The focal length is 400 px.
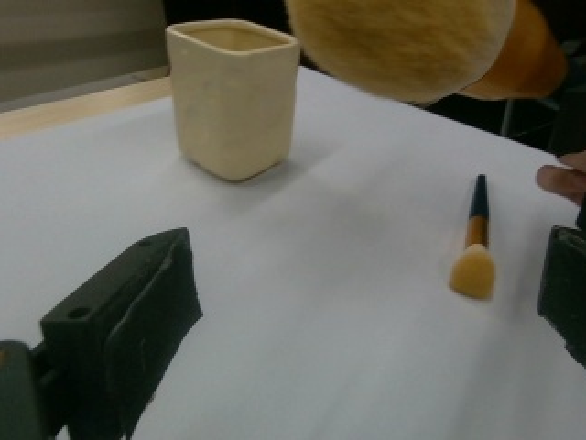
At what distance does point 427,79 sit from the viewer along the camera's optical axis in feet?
0.27

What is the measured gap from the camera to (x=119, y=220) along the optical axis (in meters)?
0.29

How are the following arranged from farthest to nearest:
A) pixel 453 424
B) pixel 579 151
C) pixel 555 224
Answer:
pixel 555 224, pixel 453 424, pixel 579 151

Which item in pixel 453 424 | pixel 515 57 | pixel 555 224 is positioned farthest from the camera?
pixel 555 224

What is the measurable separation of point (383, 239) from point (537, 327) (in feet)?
0.39

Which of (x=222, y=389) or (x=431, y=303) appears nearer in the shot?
(x=222, y=389)

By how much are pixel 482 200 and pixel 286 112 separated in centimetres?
18.7

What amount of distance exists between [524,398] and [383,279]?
10.6 cm

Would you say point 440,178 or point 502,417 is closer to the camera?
point 502,417

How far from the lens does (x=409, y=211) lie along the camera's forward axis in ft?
1.10

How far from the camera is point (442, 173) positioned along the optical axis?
0.40 metres

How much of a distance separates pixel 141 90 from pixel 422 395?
48.6 centimetres

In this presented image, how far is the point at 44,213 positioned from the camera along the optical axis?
0.29 metres

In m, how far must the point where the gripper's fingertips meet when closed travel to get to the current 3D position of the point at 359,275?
0.16

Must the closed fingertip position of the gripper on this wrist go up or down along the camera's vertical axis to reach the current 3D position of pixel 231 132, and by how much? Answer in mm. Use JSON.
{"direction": "up", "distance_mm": 74}

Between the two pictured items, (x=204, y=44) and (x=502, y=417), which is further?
(x=204, y=44)

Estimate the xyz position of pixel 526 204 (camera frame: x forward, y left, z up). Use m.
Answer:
(0.363, -0.224, 0.015)

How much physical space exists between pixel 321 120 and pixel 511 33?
37.8cm

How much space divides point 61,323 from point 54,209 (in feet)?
0.89

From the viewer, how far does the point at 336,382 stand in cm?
20.5

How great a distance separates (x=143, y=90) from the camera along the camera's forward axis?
20.68 inches

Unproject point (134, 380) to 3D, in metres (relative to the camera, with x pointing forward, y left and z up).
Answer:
(0.071, 0.027, -0.028)

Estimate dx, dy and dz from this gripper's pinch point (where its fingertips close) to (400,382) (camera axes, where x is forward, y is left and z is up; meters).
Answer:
(0.095, -0.038, -0.079)

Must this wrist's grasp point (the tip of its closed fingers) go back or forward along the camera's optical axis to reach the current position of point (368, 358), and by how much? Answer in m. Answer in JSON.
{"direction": "forward", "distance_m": 0.106}

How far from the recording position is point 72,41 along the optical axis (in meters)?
1.40

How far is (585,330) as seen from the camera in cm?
7.2

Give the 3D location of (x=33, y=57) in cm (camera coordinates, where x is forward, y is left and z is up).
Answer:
(134.0, 82.5, 51.9)
